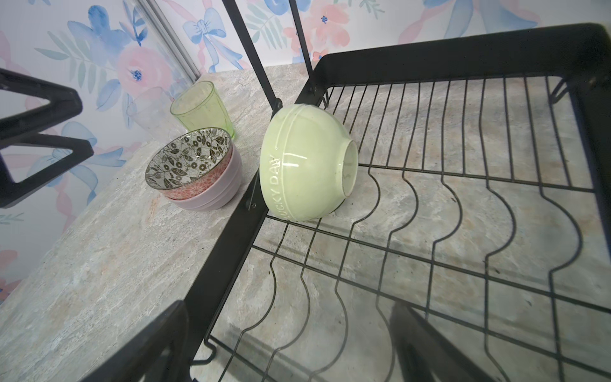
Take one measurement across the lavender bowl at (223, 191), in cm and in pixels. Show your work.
Physical size ≈ 9.0 cm
Opposite edges: (186, 209), (241, 163)
Size in pixels = √((241 - 186)² + (209 - 163)²) = 72 px
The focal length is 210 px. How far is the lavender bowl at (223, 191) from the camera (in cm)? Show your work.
Depth = focal length · physical size / size in pixels = 210 · 9.0 / 72 = 26.2 cm
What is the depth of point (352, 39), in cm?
43.7
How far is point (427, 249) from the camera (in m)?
0.205
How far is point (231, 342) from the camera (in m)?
0.219
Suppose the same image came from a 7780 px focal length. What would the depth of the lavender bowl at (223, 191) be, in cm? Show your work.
Depth = focal length · physical size / size in pixels = 7780 · 9.0 / 72 = 972.5 cm
